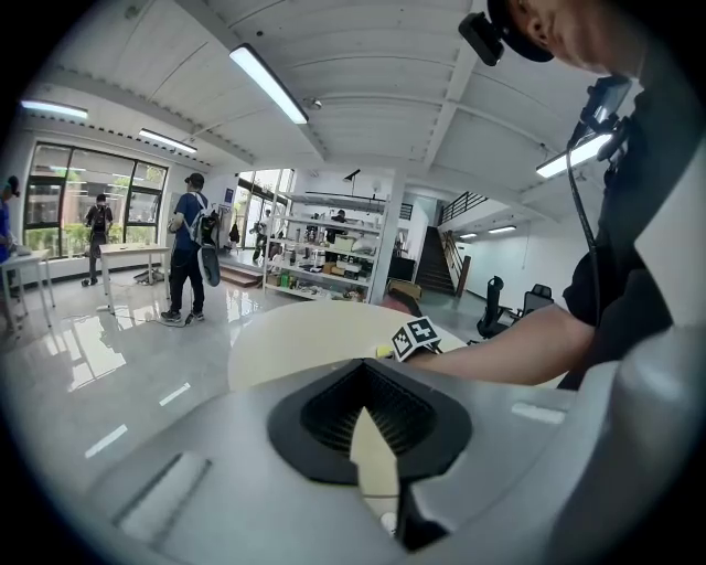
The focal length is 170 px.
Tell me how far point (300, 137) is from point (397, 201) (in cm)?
202.4

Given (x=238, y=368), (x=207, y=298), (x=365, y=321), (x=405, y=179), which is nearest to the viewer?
(x=238, y=368)

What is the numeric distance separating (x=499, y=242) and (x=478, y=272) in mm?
1192

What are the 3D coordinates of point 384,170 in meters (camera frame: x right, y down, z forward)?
(0.520, -2.008, 2.705)

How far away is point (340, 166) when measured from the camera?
2772 mm

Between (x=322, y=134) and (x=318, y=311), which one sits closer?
(x=318, y=311)

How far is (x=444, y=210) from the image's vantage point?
16.242ft

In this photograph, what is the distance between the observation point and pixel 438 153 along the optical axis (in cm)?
209.6

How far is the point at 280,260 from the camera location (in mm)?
2864

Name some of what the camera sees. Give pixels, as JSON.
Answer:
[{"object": "bare forearm", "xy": [498, 347]}]

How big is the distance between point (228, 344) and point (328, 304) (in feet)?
4.137

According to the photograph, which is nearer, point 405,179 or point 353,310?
point 353,310

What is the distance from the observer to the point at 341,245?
8.122ft

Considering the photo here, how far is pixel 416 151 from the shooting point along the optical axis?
222.3cm

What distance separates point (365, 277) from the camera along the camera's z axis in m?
2.600

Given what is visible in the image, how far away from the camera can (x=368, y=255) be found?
2.483 meters

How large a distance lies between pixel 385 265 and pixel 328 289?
3.658ft

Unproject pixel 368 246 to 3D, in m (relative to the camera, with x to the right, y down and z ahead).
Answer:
(0.200, -0.514, 2.512)
